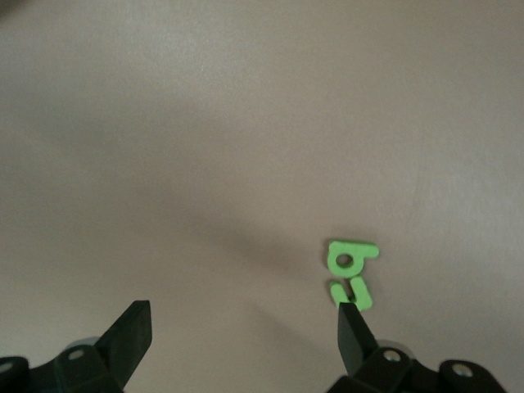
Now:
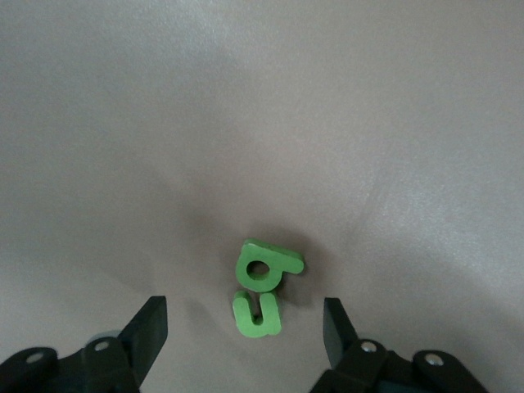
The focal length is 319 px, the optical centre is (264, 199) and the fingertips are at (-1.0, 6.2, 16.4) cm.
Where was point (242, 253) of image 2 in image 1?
[330, 250]
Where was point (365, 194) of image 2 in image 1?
[412, 186]
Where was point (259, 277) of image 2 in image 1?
[347, 266]
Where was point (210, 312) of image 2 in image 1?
[314, 300]
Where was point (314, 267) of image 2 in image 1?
[387, 250]
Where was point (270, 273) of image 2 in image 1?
[354, 261]
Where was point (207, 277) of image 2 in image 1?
[307, 275]
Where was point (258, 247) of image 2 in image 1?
[341, 243]
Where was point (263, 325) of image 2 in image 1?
[357, 302]
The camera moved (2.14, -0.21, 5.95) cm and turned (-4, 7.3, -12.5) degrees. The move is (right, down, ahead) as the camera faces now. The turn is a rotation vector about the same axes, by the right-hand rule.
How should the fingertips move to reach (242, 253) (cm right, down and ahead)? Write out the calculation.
Match in image 1: (330, 250)
Lens distortion: small
With the camera's turn undone = (330, 250) rotated by (4, -7.3, 12.5) degrees = (279, 235)
Parallax in x = 279 - 242 = 37 px
Pixels from centre = 279 - 264 = 15 px
Depth = (focal length · move right - pixels from centre · move ahead) / parallax = (319 · 2.14 - 15 · 5.95) / 37 = (682.66 - 89.25) / 37 = 593.41 / 37 = 16.0 cm
Right of the camera = (x - centre x) · depth / focal length = (242 - 264) · 16.0 / 319 = -1.1 cm
Down from the camera = (y - centre y) · depth / focal length = (253 - 199) · 16.0 / 319 = 2.7 cm
From the fingertips = (right, down, depth) - fingertips = (-1.1, 2.7, 16.0) - (-1.0, 6.2, 16.4) = (-0.1, -3.5, -0.4) cm
Between the fingers? no
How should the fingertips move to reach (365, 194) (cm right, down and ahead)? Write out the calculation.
Match in image 1: (412, 186)
Lens distortion: small
With the camera's turn undone = (412, 186) rotated by (4, -7.3, 12.5) degrees = (367, 192)
Parallax in x = 367 - 365 = 2 px, too small to triangulate
Depth by eye ≈ 15.9 cm
Right of the camera = (x - centre x) · depth / focal length = (365 - 264) · 15.9 / 319 = 5.0 cm
Down from the camera = (y - centre y) · depth / focal length = (194 - 199) · 15.9 / 319 = -0.2 cm
From the fingertips = (right, down, depth) - fingertips = (5.0, -0.2, 15.9) - (-1.0, 6.2, 16.4) = (6.0, -6.4, -0.5) cm
Between the fingers? no
